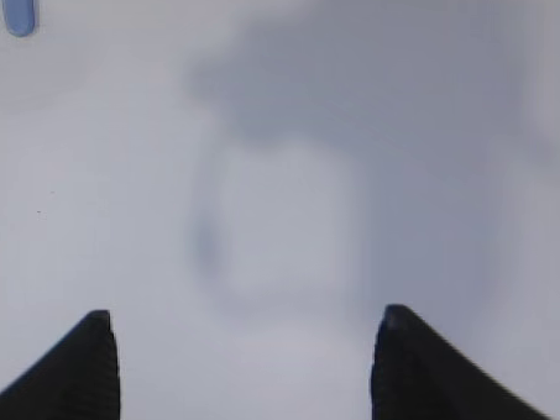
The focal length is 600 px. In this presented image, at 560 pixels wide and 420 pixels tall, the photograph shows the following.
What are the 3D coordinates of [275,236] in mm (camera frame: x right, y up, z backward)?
(-3, -14, -322)

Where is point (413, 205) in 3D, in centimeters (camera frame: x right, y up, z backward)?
(6.8, 0.2, -31.7)

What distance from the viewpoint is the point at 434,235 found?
317 mm

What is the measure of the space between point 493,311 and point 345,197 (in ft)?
0.309

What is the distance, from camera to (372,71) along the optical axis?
314mm

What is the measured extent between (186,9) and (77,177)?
0.108m

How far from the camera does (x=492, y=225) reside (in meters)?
0.314

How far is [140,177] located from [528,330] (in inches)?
8.49

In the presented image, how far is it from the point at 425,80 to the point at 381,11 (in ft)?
0.138

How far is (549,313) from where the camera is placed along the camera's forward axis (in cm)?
31.5

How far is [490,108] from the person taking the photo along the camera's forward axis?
311 mm

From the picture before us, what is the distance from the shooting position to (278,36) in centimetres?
31.6

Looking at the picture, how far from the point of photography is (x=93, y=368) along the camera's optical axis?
3.94 inches

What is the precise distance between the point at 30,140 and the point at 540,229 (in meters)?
0.273

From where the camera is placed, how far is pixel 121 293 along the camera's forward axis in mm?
330

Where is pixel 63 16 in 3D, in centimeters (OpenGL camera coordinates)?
(-11.8, 10.5, -32.4)

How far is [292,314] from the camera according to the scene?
32.4 cm

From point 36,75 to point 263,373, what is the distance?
8.03 inches
